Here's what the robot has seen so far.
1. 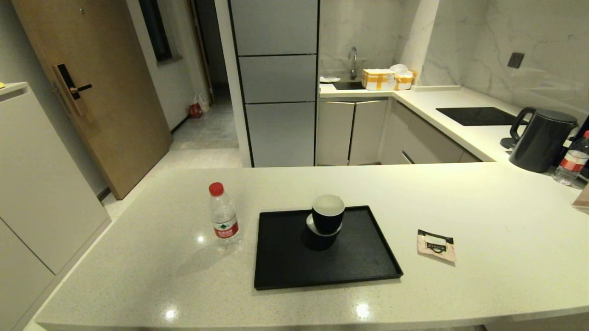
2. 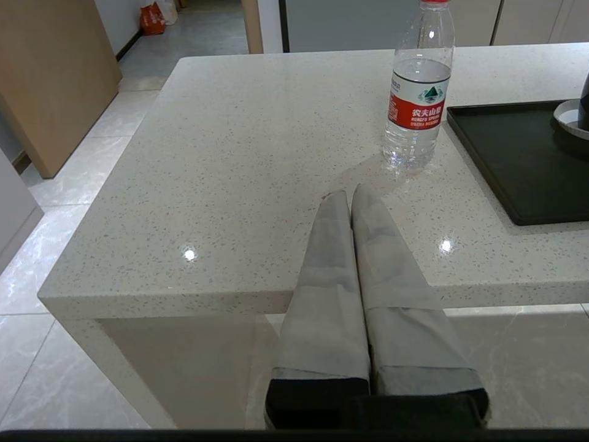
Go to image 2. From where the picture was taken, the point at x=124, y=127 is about 200.8 cm away.
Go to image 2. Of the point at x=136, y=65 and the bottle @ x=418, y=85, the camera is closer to the bottle @ x=418, y=85.
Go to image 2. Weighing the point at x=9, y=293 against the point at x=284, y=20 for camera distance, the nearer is the point at x=9, y=293.
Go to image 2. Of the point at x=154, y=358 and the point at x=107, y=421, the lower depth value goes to the point at x=154, y=358.
